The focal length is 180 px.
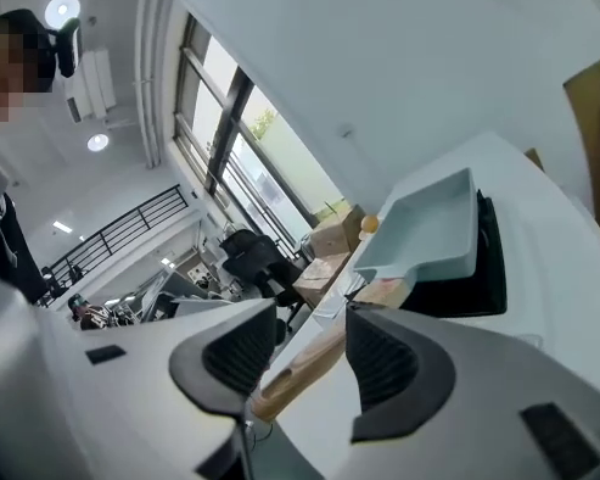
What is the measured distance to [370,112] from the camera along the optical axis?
985mm

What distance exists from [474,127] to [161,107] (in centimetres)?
539.9

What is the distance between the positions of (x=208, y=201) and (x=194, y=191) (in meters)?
0.509

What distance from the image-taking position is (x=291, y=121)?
1.404 meters

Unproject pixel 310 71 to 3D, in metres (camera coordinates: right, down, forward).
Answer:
(0.066, -1.219, 1.008)

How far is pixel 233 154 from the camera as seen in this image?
286.5 centimetres

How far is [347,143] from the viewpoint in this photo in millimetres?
1239

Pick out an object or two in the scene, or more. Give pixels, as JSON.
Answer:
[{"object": "pan", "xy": [431, 225]}, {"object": "handle", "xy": [297, 370]}]

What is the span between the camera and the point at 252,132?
7.319 ft

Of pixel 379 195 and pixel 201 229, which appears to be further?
pixel 201 229

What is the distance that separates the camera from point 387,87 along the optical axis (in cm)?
81.0

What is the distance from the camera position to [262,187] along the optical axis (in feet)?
9.362

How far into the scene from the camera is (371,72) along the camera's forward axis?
0.801 meters

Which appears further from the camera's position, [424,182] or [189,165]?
[189,165]

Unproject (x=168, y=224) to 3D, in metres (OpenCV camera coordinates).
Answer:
(-3.905, -0.343, 4.870)

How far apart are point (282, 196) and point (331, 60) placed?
193.0 cm

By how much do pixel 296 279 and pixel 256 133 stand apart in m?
1.945
